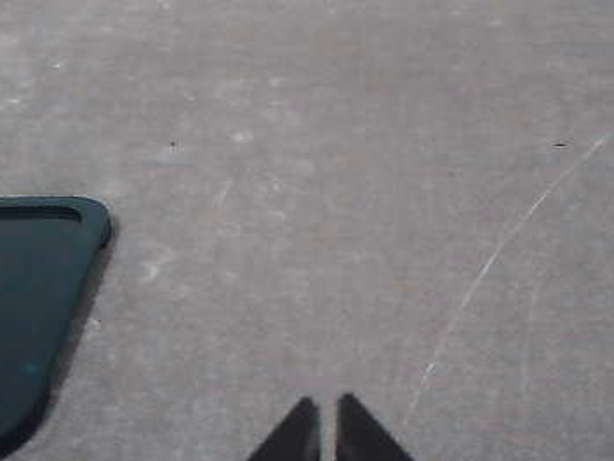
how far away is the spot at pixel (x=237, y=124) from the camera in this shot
Approximately 47.3 cm

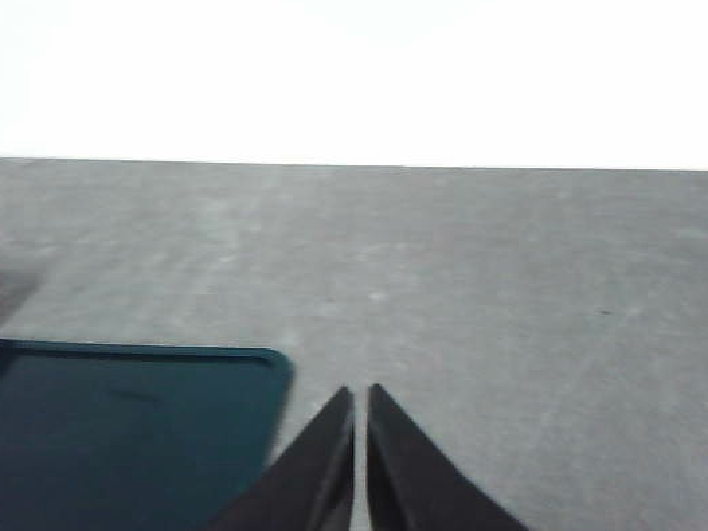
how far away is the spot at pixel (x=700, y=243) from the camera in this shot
Approximately 56.5 cm

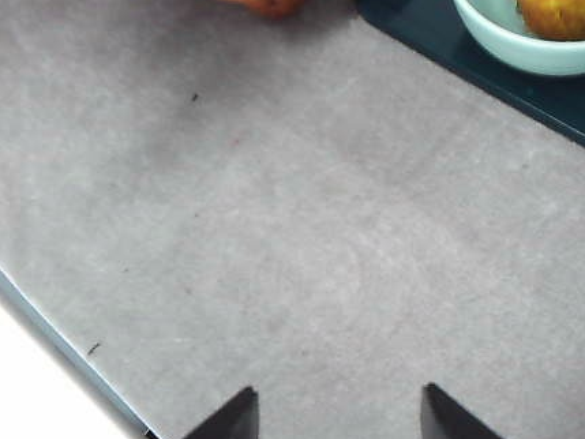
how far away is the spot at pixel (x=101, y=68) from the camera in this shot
Approximately 41.0 cm

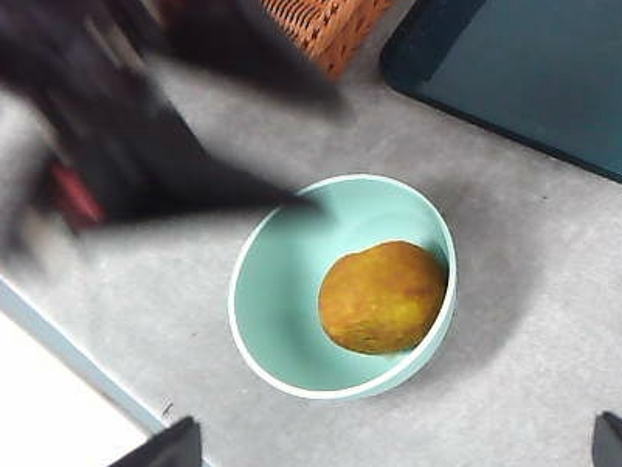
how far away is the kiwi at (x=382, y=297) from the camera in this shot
Approximately 34.0 cm

